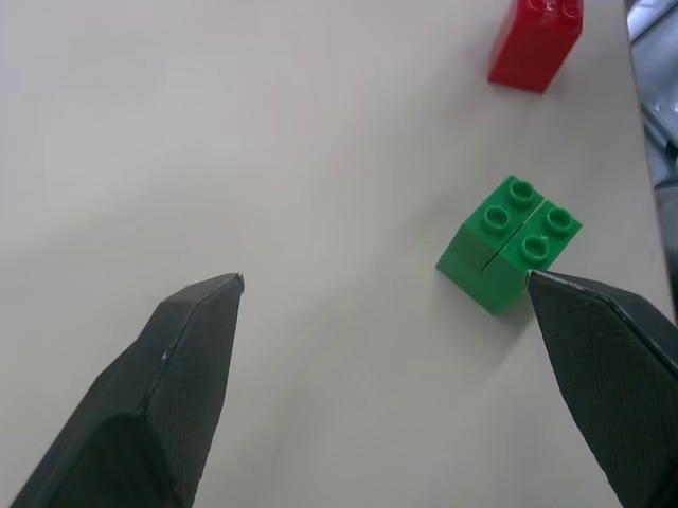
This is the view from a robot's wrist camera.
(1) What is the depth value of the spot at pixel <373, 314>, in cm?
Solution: I'd say 15.9 cm.
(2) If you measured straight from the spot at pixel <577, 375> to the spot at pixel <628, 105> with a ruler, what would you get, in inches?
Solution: Around 7.0 in, point to point.
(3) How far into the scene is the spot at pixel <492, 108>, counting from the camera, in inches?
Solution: About 7.8 in from the camera.
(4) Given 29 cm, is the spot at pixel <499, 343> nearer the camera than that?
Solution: yes
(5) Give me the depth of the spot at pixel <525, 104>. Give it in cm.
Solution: 20.1 cm from the camera.
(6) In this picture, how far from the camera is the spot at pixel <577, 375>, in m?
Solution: 0.081 m, roughly.
